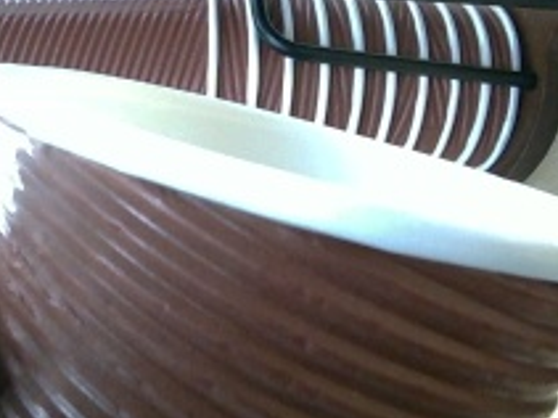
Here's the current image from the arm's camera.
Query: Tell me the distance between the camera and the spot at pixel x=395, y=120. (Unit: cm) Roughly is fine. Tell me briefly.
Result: 24 centimetres.
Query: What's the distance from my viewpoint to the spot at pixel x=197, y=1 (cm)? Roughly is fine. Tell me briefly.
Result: It's roughly 22 centimetres from the lens.
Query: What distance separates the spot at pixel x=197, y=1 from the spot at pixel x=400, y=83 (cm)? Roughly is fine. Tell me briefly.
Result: It's about 9 centimetres.
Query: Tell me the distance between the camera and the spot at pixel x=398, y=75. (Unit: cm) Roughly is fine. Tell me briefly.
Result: I'd estimate 23 centimetres.
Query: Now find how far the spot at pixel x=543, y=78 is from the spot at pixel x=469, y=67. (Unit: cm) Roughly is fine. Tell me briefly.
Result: It comes to 3 centimetres.
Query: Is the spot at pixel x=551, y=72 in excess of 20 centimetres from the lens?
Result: Yes.
